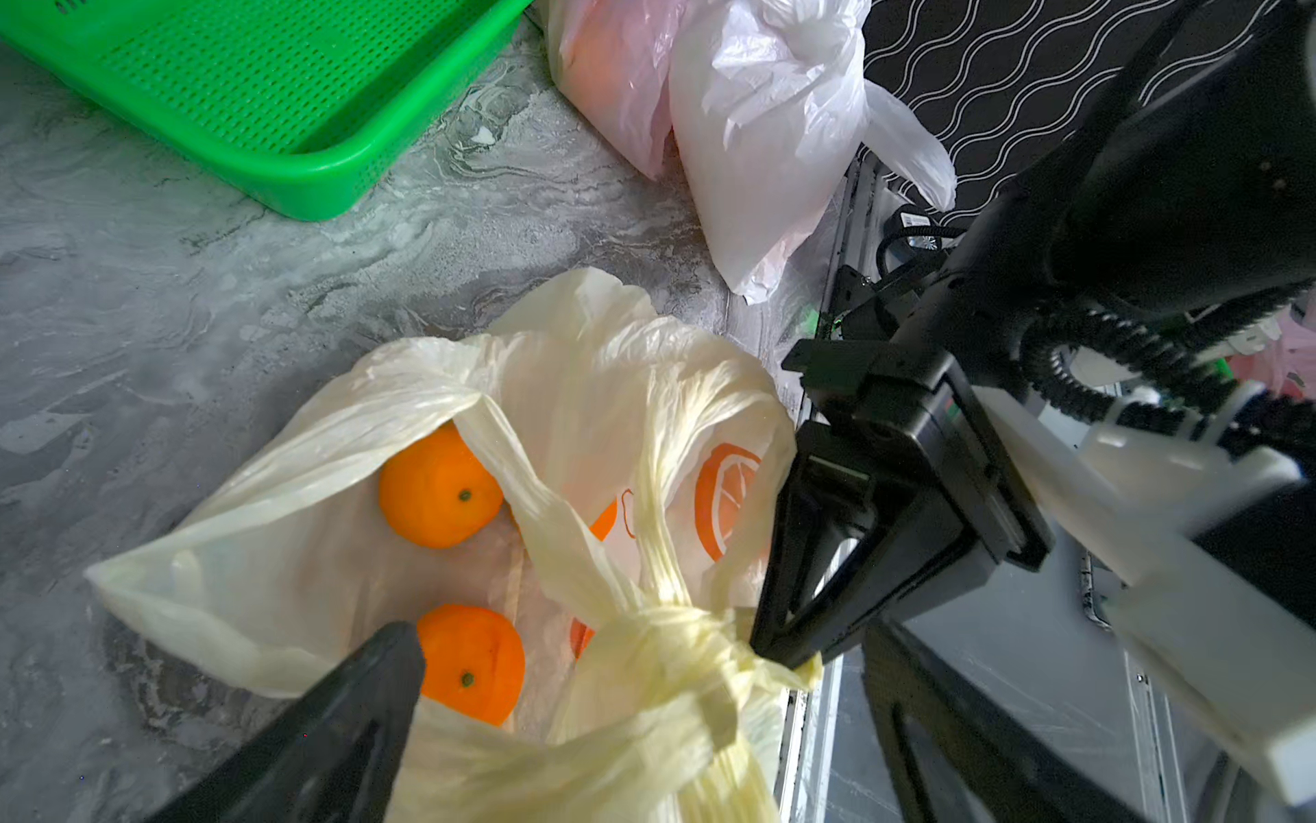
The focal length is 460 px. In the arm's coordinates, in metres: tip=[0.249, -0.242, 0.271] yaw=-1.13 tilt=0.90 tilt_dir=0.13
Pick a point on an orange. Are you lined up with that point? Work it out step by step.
Orange: at (441, 498)
Where the gripper would land if lowered straight down: (515, 604)
Error right in the picture ≈ -0.055 m
Error up in the picture ≈ 0.058 m
Picture right, in the arm's axes = (cos(yaw), sin(yaw)) = (cos(-1.13), sin(-1.13)) = (0.427, -0.904)
Picture up, in the arm's axes = (-sin(yaw), cos(yaw)) = (0.904, 0.427)
Move = error right × picture right + error up × picture up = -0.055 × (0.427, -0.904) + 0.058 × (0.904, 0.427) = (0.029, 0.074) m
New position = tip + move = (0.249, -0.242) + (0.029, 0.074) = (0.278, -0.168) m
Distance to move = √(0.029² + 0.074²) = 0.079 m
Lined up (within 0.02 m)? 0.079 ≥ 0.02, so no
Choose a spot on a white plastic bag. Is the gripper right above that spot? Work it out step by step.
White plastic bag: at (774, 98)
Where the gripper would land if lowered straight down: (515, 604)
Error right in the picture ≈ 0.149 m
Error up in the picture ≈ 0.347 m
Picture right, in the arm's axes = (cos(yaw), sin(yaw)) = (cos(-1.13), sin(-1.13)) = (0.427, -0.904)
Picture up, in the arm's axes = (-sin(yaw), cos(yaw)) = (0.904, 0.427)
Move = error right × picture right + error up × picture up = 0.149 × (0.427, -0.904) + 0.347 × (0.904, 0.427) = (0.377, 0.013) m
New position = tip + move = (0.249, -0.242) + (0.377, 0.013) = (0.626, -0.229) m
Distance to move = √(0.377² + 0.013²) = 0.377 m
Lined up (within 0.02 m)? 0.377 ≥ 0.02, so no
